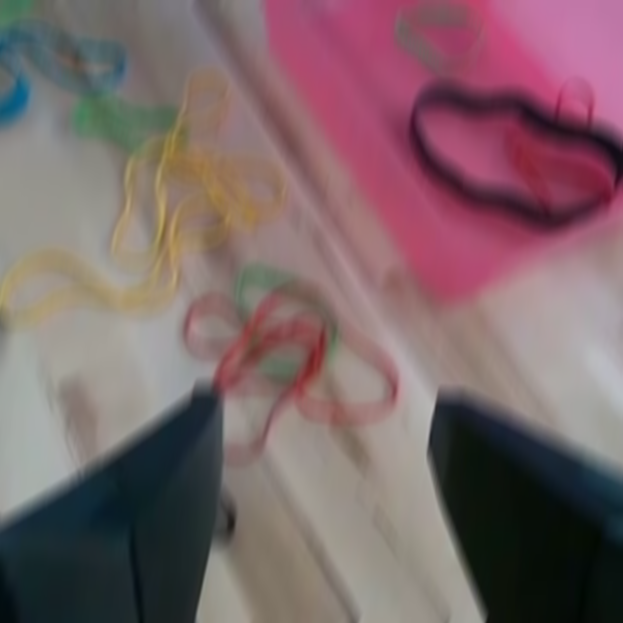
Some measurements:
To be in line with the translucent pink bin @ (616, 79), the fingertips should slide 207 millimeters to the right.
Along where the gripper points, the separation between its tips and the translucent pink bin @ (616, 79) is 298 millimeters.
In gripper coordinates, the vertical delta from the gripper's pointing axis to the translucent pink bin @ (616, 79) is 71 millimeters up.
